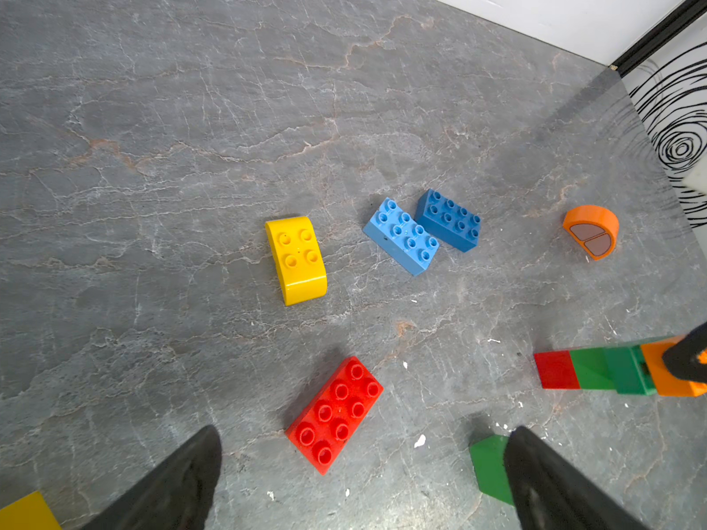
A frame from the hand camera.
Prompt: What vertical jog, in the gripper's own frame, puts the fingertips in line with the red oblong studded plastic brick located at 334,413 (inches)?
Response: 3.1 inches down

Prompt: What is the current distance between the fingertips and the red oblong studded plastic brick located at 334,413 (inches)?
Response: 4.3 inches

